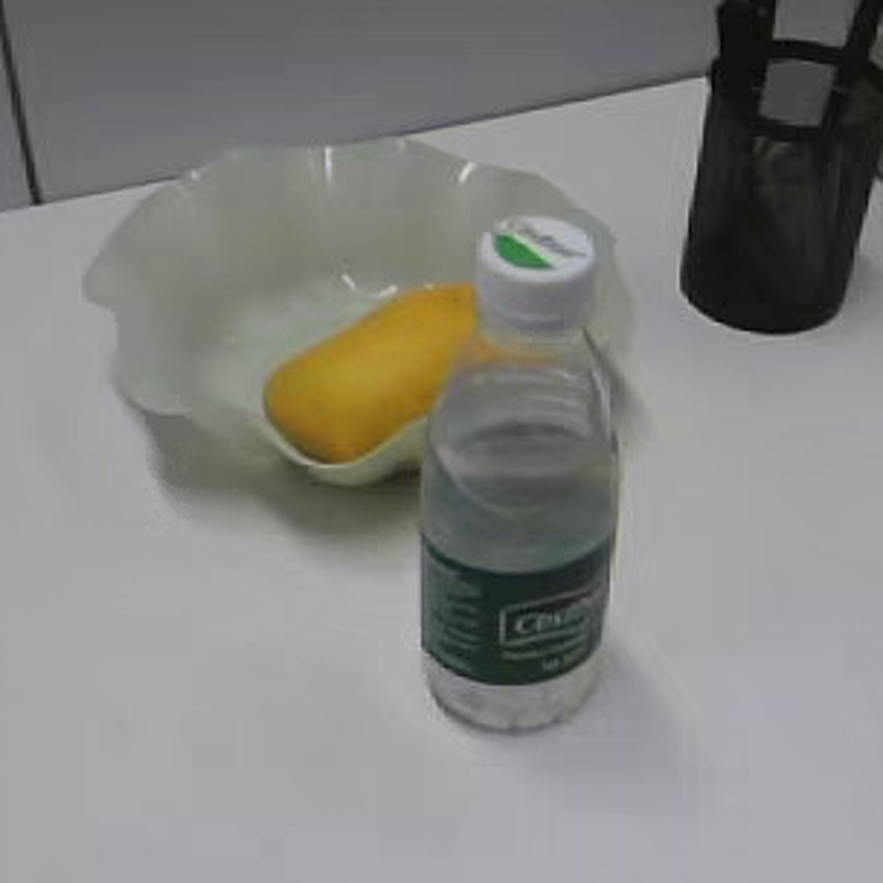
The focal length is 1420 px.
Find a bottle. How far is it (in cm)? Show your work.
Pixel: (521, 477)
Endpoints: (425, 473), (617, 473)
Apparent size = 617 - 425 = 192 px
Actual size: about 5.5 cm
Distance from the camera = focal length * actual size / apparent size = 1420 * 5.5 / 192 = 40.7 cm
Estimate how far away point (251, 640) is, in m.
0.491
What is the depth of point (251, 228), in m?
0.617
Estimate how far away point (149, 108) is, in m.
0.678
